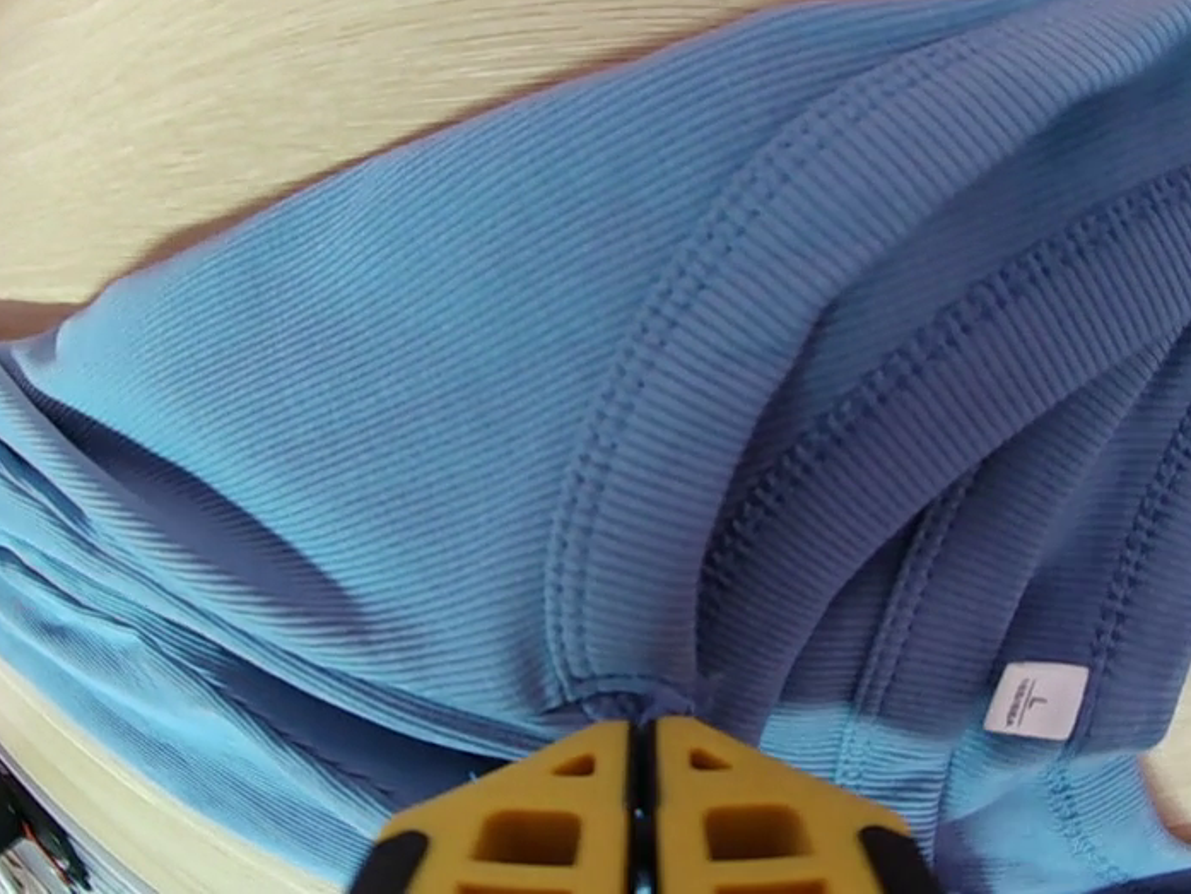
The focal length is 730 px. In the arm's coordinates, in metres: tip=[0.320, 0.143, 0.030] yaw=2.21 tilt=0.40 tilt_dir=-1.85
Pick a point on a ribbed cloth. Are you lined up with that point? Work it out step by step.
Ribbed cloth: pixel (815, 364)
Spot straight below the gripper: (667, 714)
Error right in the image ≈ 0.018 m
Error up in the image ≈ 0.050 m
Image right, in the arm's axes = (cos(yaw), sin(yaw)) = (cos(2.21), sin(2.21)) = (-0.597, 0.803)
Image up, in the arm's axes = (-sin(yaw), cos(yaw)) = (-0.803, -0.597)
Move = error right · image right + error up · image up = 0.018 · (-0.597, 0.803) + 0.050 · (-0.803, -0.597) = (-0.051, -0.015) m
New position = tip + move = (0.320, 0.143) + (-0.051, -0.015) = (0.269, 0.128) m
Distance to move = √((-0.051)² + (-0.015)²) = 0.053 m
Lined up (within 0.02 m)? 0.053 ≥ 0.02, so no
